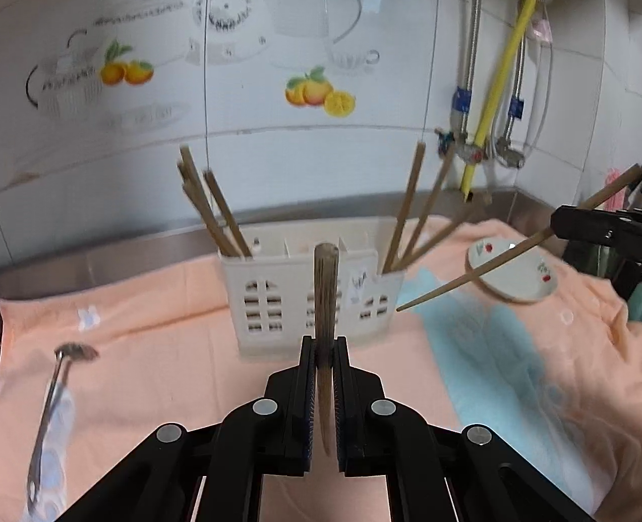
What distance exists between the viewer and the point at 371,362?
353 mm

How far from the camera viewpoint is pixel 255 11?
27.0 centimetres

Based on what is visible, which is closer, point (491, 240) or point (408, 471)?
point (408, 471)

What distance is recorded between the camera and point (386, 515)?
202 millimetres

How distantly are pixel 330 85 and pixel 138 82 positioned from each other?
9.45 inches

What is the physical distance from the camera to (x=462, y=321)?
0.417m

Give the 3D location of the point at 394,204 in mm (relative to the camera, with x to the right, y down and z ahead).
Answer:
(116, -90, 482)

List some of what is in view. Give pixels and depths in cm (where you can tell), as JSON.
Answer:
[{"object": "white caddy", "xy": [282, 305], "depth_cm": 30.5}, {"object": "metal spoon", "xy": [52, 396]}, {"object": "peach towel", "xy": [181, 315], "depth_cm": 37.8}]

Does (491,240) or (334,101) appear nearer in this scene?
(334,101)

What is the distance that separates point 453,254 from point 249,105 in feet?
1.405

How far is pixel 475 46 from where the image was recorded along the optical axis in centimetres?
34.7

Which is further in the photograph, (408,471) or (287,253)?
(287,253)

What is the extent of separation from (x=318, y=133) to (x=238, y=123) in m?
0.109

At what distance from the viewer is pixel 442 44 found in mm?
373

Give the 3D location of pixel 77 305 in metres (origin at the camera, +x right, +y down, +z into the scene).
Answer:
(-0.339, 0.060, 0.332)

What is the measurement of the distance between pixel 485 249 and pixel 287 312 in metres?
0.431

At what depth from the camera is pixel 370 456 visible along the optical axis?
6.0cm

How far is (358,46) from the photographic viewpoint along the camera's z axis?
1.114ft
